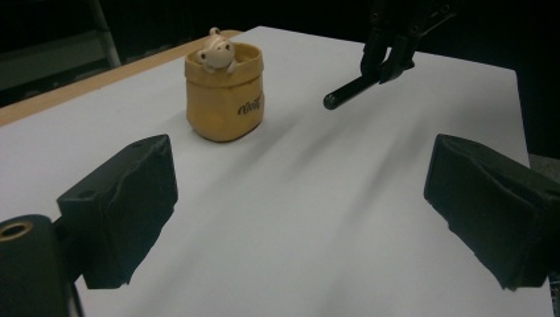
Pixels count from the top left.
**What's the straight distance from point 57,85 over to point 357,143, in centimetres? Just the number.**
179.0

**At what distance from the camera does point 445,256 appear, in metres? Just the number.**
0.195

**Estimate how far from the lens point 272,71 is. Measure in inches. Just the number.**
17.9

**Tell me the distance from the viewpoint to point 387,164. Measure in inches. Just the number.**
10.8

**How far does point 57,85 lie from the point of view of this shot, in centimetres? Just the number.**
151.1

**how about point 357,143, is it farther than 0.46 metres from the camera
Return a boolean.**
false

